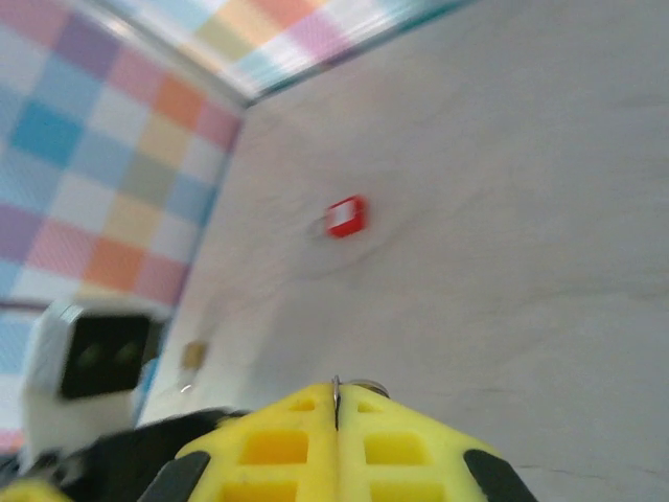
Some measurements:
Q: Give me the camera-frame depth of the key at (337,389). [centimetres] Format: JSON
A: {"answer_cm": 8.7}
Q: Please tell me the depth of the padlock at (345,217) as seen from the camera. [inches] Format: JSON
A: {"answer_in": 19.1}
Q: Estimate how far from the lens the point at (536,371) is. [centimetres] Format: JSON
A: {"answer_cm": 29.9}
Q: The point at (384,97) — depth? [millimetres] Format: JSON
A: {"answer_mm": 544}
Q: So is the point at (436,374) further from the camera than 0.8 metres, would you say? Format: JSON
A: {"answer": false}
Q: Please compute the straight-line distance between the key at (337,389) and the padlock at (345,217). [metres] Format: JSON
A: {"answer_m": 0.404}
